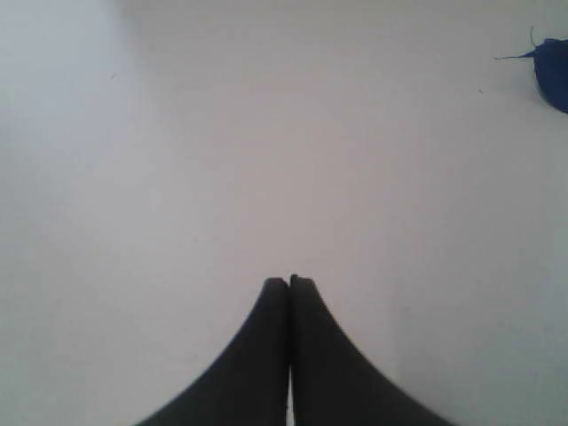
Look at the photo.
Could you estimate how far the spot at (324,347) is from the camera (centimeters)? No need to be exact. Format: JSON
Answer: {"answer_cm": 8}
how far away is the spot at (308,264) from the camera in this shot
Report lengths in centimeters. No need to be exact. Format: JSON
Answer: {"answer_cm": 28}
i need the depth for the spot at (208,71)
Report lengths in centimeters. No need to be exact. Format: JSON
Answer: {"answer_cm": 45}
